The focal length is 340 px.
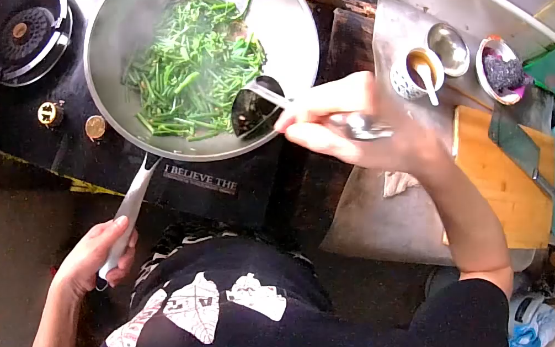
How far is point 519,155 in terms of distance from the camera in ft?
2.12

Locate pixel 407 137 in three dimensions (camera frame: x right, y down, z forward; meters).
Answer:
(0.105, -0.027, 0.257)

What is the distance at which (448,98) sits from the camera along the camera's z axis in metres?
0.65

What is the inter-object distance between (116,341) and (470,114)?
71.6cm

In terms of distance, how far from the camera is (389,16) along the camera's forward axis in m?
0.62

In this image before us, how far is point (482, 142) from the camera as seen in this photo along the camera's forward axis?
2.056 ft

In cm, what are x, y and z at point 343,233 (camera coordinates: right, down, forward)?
(12.0, 10.9, 59.5)

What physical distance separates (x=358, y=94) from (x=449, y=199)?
0.444 feet

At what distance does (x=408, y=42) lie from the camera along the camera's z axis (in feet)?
2.06

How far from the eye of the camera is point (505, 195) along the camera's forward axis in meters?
0.63

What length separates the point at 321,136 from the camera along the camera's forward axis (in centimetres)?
26.6

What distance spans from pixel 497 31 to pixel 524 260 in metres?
0.57

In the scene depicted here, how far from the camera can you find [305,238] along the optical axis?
1.998 feet

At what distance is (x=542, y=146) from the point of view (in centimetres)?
66.7

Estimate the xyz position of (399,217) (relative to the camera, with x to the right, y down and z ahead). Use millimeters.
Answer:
(231, 85, 609)
